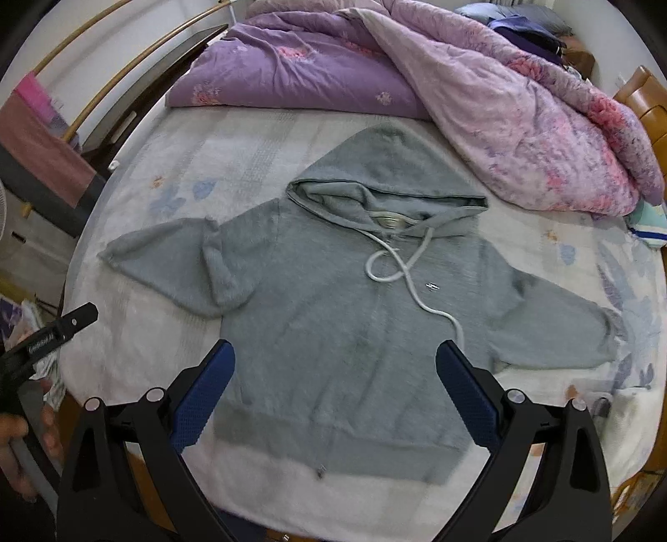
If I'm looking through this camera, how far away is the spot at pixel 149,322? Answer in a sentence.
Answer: The range from the camera to the spot at pixel 149,322 is 40.4 cm.
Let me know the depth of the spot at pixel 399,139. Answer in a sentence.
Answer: The depth of the spot at pixel 399,139 is 47.3 cm.
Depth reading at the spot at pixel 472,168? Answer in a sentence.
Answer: The spot at pixel 472,168 lies at roughly 46.7 cm from the camera.
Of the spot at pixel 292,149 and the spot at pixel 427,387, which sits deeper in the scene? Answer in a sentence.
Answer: Given the spot at pixel 292,149 and the spot at pixel 427,387, the farther one from the lens is the spot at pixel 292,149.
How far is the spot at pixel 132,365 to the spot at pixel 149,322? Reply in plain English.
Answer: Straight-line distance, the spot at pixel 132,365 to the spot at pixel 149,322: 10.7 cm.
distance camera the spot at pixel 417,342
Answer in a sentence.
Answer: The camera depth at the spot at pixel 417,342 is 37.6 cm.
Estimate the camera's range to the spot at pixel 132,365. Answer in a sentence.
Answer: The spot at pixel 132,365 sits 37.8 cm from the camera.
